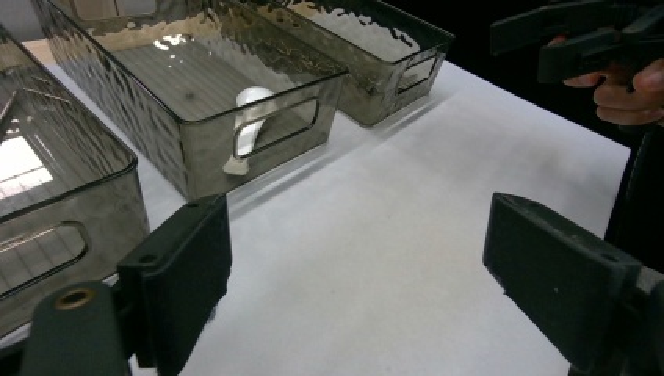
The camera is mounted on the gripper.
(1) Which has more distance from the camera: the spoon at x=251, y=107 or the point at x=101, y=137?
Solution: The spoon at x=251, y=107.
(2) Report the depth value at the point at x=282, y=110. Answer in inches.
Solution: 9.9 inches.
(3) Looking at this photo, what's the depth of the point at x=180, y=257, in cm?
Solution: 6.6 centimetres.
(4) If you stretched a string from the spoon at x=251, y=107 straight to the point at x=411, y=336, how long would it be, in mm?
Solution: 180 millimetres.
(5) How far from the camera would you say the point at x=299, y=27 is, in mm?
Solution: 357 millimetres.
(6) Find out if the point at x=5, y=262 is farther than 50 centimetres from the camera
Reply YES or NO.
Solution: NO.
